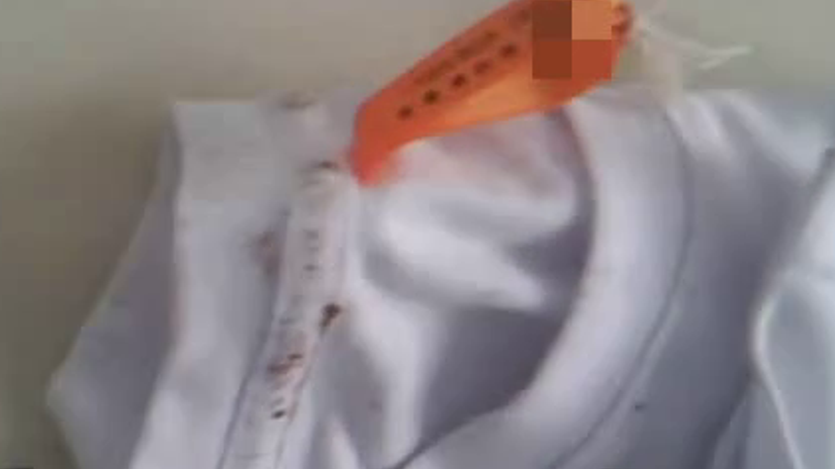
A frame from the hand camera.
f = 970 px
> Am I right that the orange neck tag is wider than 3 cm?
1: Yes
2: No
2
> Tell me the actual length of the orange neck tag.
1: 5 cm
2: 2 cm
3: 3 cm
1
